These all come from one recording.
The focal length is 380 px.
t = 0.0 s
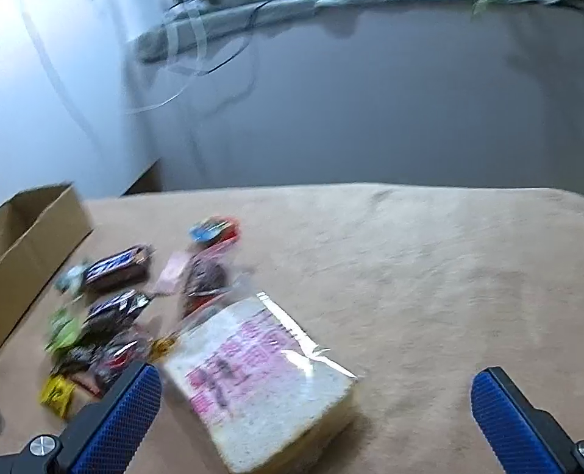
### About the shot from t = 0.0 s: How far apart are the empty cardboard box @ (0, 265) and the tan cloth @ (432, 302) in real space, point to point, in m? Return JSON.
{"estimate_m": 0.386}

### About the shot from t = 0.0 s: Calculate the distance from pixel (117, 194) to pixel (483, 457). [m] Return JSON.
{"estimate_m": 0.835}

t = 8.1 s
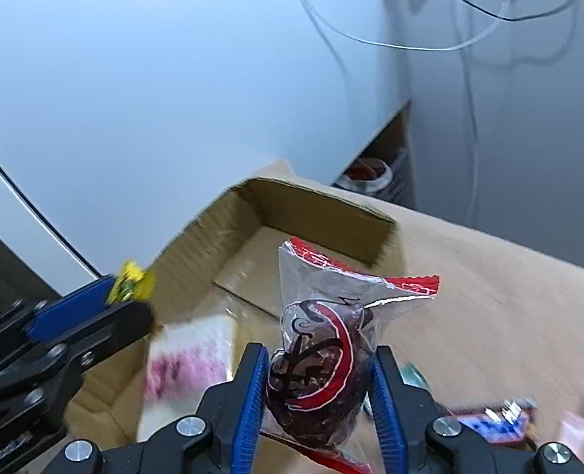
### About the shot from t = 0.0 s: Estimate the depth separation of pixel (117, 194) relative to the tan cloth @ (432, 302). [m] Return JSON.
{"estimate_m": 0.537}

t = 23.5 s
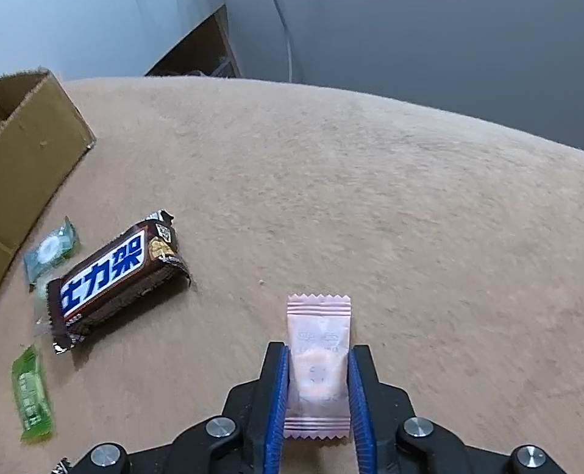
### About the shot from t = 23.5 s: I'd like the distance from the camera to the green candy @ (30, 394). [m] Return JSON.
{"estimate_m": 0.141}

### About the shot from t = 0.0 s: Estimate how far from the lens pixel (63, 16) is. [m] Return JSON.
{"estimate_m": 0.550}

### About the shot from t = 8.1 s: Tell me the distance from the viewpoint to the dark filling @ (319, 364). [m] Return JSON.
{"estimate_m": 0.098}

